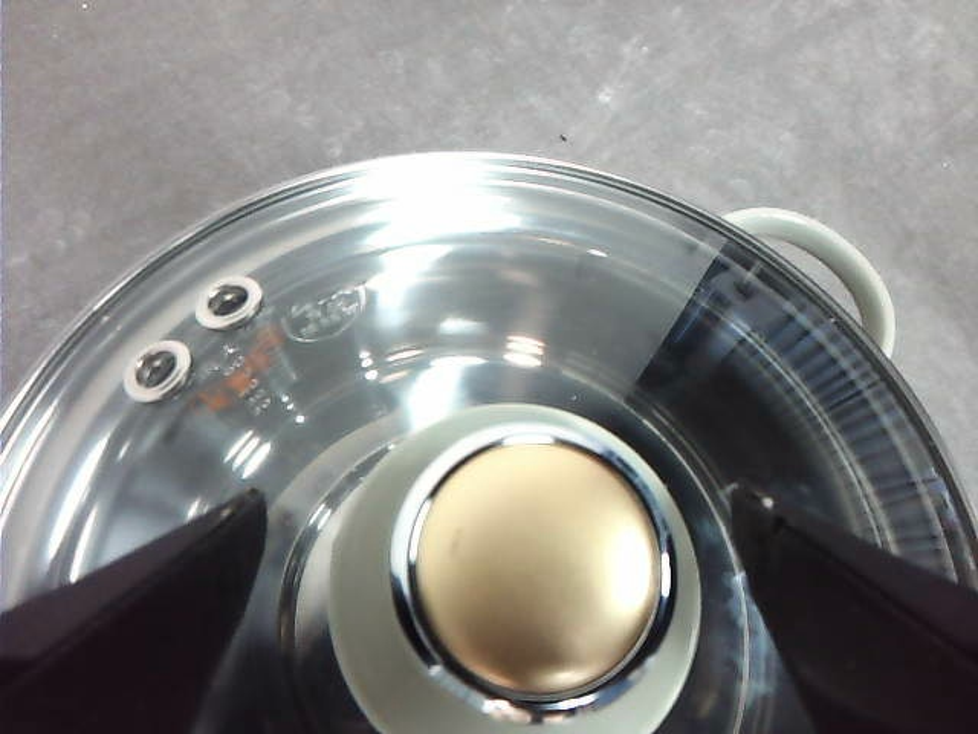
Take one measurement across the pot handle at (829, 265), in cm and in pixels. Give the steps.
Actual span ≈ 5.4 cm
Endpoints: (761, 208), (894, 321)
Span in pixels = √((894 - 761)² + (321 - 208)²) = 175 px
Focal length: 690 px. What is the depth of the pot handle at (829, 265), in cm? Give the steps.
Depth = focal length × actual span / span in pixels = 690 × 5.4 / 175 = 21.3 cm
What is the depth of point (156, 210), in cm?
34.4
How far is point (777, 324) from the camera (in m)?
0.20
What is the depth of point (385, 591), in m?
0.12
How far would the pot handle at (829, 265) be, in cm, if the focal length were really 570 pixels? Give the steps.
Depth = focal length × actual span / span in pixels = 570 × 5.4 / 175 = 17.6 cm
